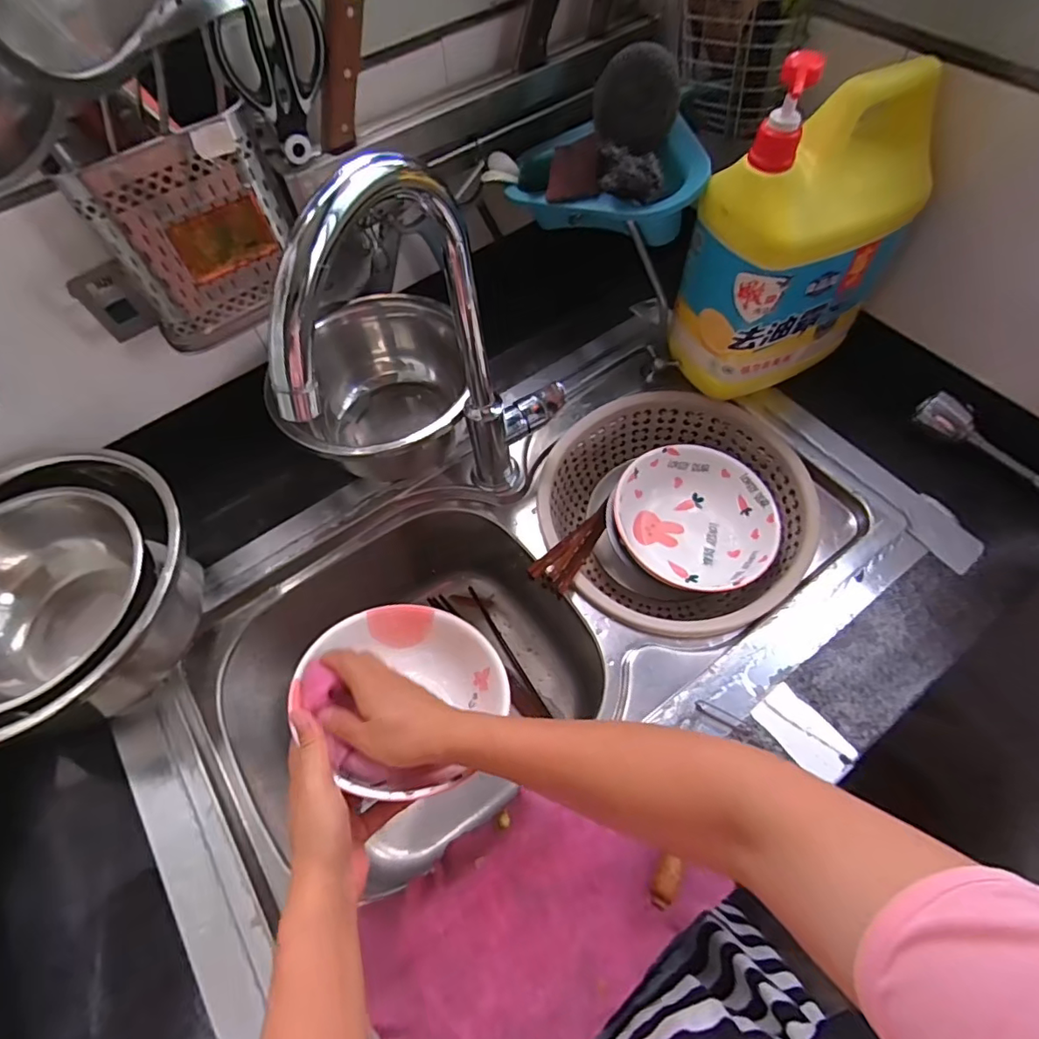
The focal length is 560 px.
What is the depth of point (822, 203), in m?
0.497
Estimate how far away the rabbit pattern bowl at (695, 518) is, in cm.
61.4
